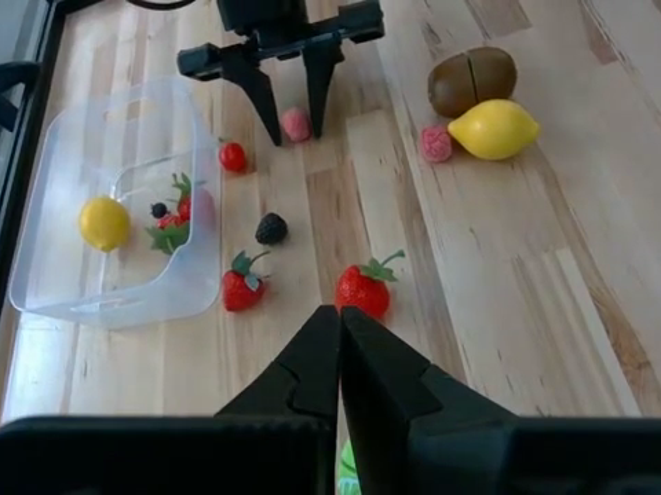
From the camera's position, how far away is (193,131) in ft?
1.436

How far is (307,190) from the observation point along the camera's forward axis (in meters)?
0.374

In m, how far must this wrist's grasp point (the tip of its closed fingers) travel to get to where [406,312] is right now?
0.206

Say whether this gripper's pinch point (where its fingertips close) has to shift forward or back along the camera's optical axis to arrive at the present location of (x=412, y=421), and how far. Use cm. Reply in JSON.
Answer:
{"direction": "back", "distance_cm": 5.1}

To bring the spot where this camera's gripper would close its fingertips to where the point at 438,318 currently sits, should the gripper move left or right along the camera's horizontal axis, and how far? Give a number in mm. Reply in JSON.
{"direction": "right", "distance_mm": 68}

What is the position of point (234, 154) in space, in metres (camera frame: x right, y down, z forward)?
(-0.085, -0.082, 0.388)

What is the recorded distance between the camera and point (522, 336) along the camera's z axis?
11.21 inches

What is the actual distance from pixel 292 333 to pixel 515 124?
0.215 meters

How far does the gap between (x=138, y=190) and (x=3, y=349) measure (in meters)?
0.187

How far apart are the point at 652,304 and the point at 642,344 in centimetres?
2.6

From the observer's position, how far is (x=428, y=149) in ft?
1.145

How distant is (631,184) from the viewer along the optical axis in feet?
1.016

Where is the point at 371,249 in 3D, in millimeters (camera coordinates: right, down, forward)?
(30, 2, 336)

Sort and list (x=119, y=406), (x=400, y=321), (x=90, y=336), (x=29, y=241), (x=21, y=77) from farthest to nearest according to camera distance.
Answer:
(x=21, y=77) > (x=29, y=241) > (x=90, y=336) > (x=119, y=406) > (x=400, y=321)

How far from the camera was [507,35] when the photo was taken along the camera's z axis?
0.391 metres

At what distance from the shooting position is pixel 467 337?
0.293 metres

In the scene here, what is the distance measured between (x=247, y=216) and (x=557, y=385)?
25.6 centimetres

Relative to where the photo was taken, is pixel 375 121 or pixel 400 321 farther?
pixel 375 121

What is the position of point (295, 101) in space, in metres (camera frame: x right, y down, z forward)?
(-0.034, -0.139, 0.422)

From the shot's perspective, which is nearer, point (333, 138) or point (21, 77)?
point (333, 138)

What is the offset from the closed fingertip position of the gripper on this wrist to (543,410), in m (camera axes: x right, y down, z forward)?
(0.120, 0.075, 0.155)

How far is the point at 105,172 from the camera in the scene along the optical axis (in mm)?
444

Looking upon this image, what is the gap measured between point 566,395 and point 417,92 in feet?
0.851

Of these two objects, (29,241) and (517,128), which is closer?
(517,128)

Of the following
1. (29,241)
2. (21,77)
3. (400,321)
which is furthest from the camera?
(21,77)

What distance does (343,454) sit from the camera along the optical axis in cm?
27.8

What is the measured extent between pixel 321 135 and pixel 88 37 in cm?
39.0
